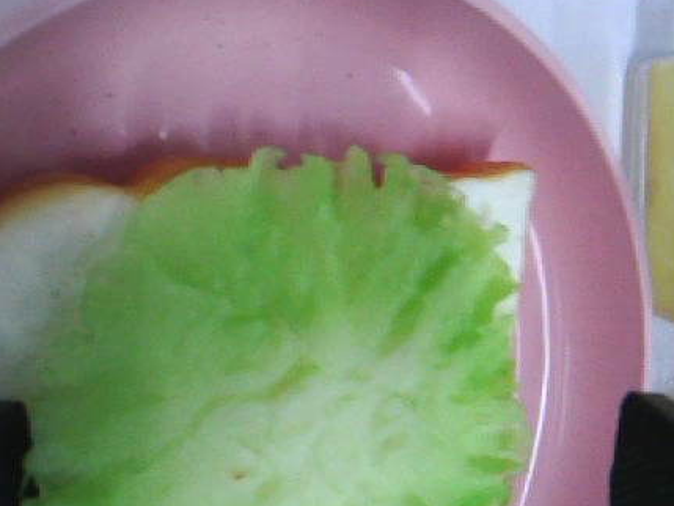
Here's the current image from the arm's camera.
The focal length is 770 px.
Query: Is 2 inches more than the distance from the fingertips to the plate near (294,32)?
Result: no
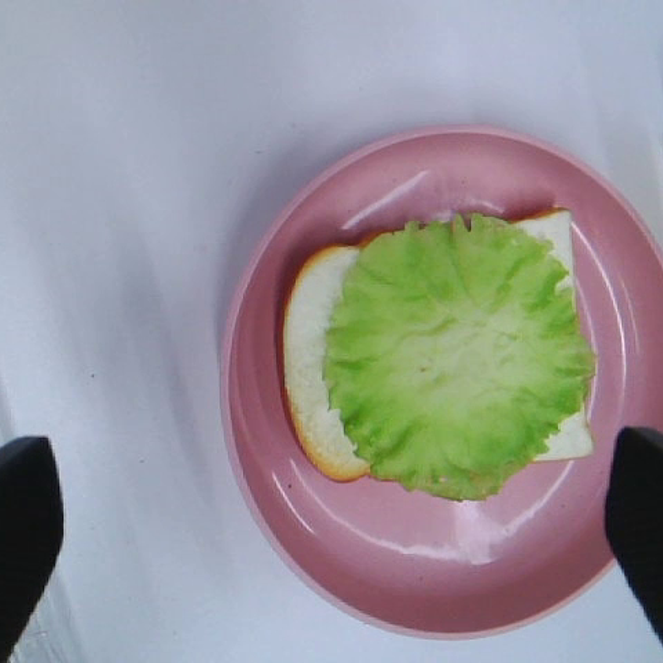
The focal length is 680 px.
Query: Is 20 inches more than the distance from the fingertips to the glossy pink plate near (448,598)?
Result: yes
